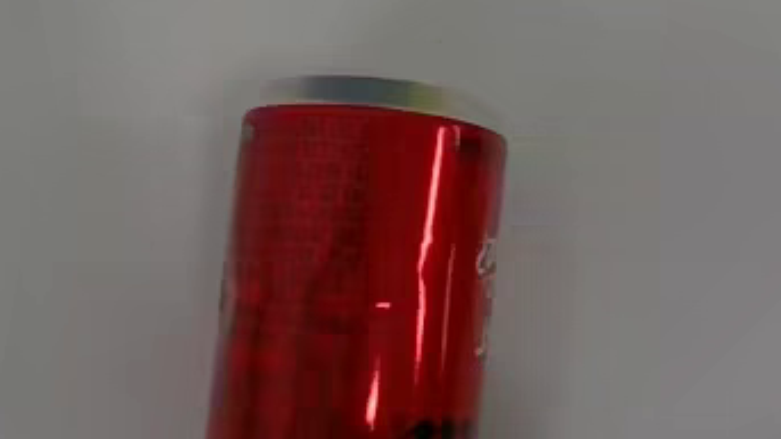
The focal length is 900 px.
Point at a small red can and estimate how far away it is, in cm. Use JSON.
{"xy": [358, 376], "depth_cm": 15.3}
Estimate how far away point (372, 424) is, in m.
0.15
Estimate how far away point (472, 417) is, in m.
0.17
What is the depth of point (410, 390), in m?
0.15
